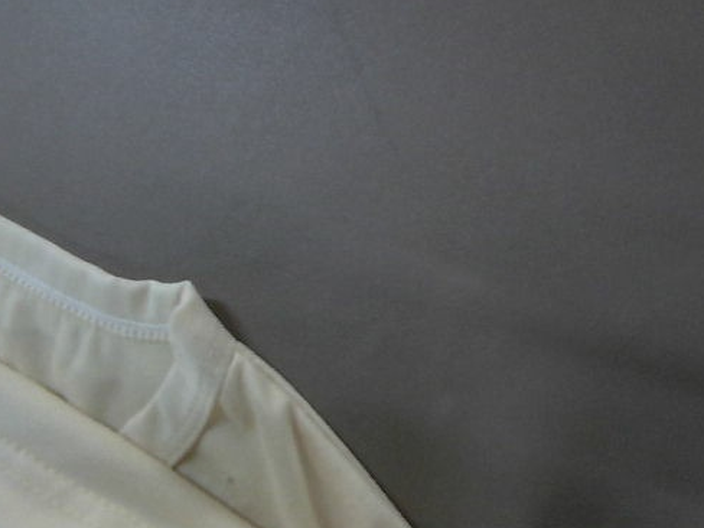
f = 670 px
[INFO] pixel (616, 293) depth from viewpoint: 15.2 cm
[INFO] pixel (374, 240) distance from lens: 17.0 cm
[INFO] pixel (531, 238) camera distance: 15.8 cm
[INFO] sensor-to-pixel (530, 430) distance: 15.4 cm
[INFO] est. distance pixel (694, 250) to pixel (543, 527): 7.0 cm
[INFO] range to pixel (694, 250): 14.8 cm
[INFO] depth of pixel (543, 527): 15.2 cm
